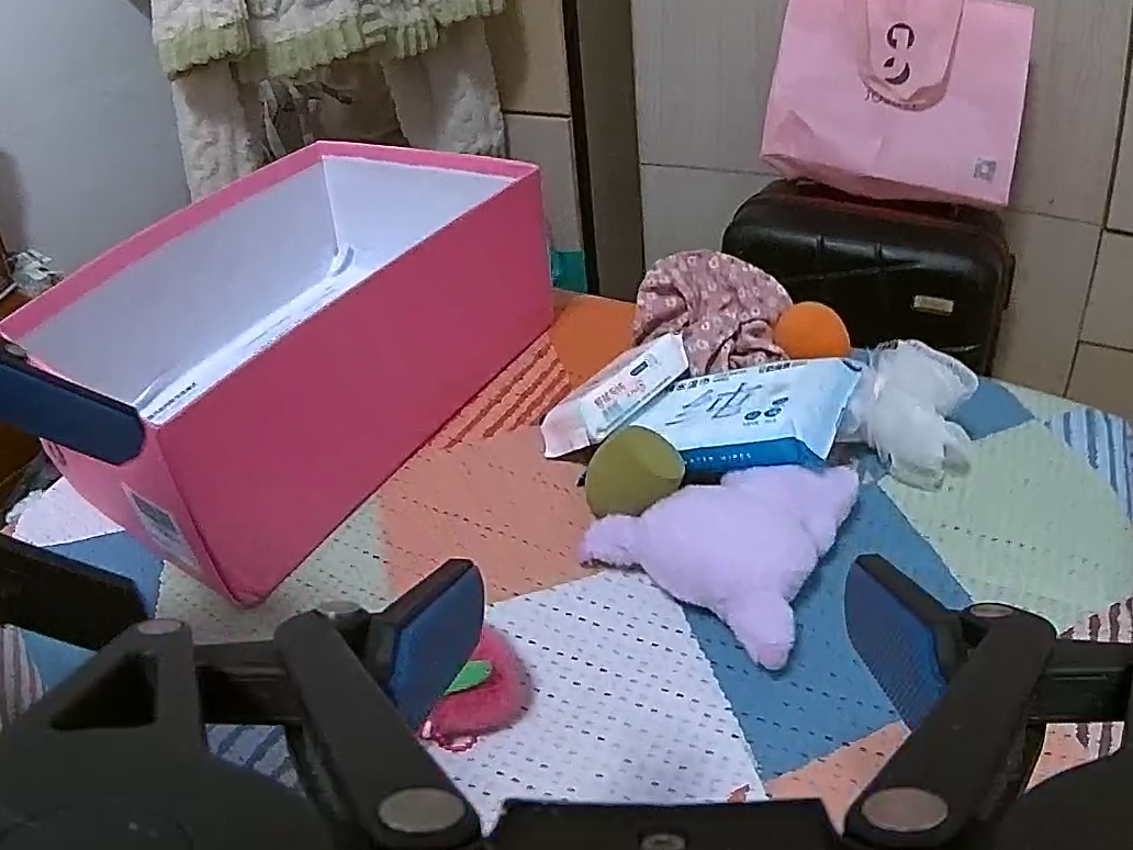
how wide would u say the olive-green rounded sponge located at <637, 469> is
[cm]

4.6 centimeters

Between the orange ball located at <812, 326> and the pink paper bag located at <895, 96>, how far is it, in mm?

606 millimeters

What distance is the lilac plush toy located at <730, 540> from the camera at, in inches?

12.8 inches

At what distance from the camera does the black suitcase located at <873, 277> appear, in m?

0.949 meters

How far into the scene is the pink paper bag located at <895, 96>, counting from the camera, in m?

0.922 meters

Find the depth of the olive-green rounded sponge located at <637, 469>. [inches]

14.1 inches

